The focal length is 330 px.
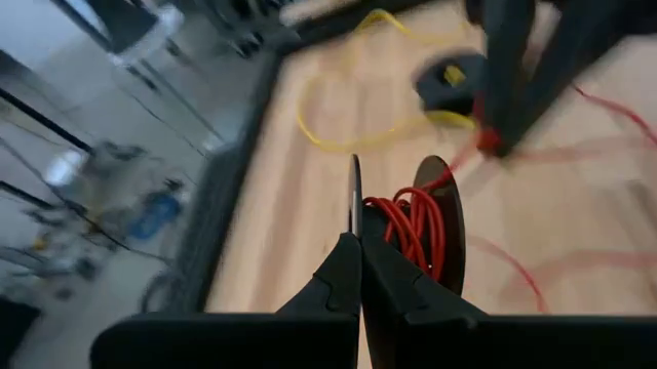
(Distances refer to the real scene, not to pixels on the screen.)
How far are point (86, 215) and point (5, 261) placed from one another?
0.457 meters

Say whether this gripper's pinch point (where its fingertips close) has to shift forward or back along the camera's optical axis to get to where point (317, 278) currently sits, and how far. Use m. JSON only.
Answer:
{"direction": "back", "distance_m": 0.039}

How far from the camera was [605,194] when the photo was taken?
8.97 inches

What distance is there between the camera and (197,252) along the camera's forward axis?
0.353 metres

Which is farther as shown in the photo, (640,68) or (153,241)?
(153,241)

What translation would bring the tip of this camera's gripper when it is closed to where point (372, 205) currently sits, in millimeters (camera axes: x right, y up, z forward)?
(7, 12, 30)

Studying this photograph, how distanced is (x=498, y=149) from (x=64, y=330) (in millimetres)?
2103

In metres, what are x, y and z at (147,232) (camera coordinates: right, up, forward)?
(-0.958, -0.232, 1.720)

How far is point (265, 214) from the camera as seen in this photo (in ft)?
1.199

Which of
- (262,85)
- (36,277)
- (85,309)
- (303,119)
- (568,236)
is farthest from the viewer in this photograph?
(36,277)

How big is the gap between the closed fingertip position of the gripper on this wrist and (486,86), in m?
0.069

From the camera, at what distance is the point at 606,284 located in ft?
0.655

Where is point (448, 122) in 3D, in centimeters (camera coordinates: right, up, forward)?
(11.4, 6.4, 32.3)

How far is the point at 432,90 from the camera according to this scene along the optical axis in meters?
0.311

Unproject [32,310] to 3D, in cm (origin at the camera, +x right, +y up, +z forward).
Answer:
(-157.9, -64.7, 173.7)

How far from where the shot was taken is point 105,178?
2.316m

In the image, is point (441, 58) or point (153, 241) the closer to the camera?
point (441, 58)

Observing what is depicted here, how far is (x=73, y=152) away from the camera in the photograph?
238.3 cm

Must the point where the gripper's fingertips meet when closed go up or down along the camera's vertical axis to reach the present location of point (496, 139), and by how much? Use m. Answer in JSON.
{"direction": "up", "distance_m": 0.035}

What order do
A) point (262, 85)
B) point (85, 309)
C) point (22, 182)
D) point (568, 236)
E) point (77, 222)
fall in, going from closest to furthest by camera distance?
point (568, 236) → point (262, 85) → point (85, 309) → point (77, 222) → point (22, 182)

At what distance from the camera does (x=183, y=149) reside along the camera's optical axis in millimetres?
2067

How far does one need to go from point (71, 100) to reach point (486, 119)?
14.477 ft

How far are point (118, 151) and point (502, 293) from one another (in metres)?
2.674

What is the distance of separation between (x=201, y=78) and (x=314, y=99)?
249.1 centimetres

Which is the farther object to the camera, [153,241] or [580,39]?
[153,241]

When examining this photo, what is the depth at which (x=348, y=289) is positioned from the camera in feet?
0.216

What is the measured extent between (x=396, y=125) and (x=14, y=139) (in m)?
3.560
